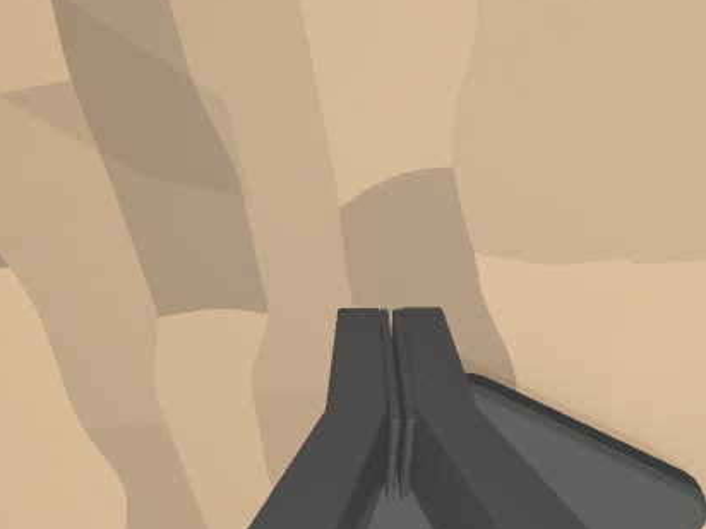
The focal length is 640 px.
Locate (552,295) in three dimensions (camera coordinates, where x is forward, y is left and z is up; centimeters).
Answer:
(14.7, -4.6, -0.7)

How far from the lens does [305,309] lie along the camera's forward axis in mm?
159

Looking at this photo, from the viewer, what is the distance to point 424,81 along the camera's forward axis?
0.133m

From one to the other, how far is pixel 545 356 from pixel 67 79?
128 millimetres

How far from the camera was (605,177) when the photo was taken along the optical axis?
0.441 ft

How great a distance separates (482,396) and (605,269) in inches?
1.60

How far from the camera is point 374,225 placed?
0.147 meters

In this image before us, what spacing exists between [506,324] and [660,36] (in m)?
0.068

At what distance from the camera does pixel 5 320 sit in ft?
0.581

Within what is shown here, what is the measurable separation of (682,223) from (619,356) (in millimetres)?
35

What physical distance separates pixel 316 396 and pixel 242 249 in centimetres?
4.5

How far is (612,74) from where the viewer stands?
12.6 cm

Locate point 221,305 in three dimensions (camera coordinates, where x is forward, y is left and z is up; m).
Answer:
(0.163, 0.033, -0.011)

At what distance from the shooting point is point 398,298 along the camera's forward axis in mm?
154

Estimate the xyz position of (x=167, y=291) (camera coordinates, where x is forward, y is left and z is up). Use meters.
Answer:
(0.164, 0.048, -0.007)

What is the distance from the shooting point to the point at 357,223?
148mm

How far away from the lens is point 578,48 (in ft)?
0.411
